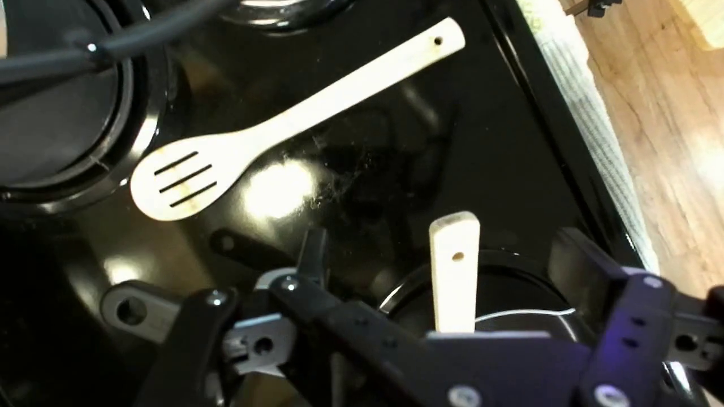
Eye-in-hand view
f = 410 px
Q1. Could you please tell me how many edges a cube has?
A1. Twelve edges

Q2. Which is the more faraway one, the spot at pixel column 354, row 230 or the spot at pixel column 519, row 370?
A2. the spot at pixel column 354, row 230

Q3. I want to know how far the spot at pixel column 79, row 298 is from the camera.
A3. 14.0 inches

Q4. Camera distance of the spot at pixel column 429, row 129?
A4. 13.9 inches

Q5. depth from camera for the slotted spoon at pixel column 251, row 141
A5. 13.4 inches

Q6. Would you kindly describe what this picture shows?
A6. A black gripper is over a glossy black stovetop with light wooden utensils, and a pale cloth and a wood-look floor are visible at the right.

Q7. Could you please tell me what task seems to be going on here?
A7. Handling wooden kitchen utensils

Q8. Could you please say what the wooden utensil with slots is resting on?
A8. The black stovetop

